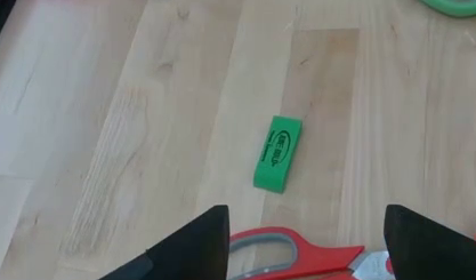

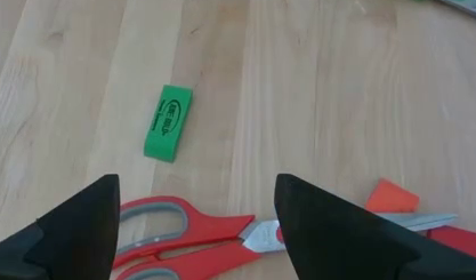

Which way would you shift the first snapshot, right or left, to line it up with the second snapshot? left
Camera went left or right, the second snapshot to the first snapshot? left
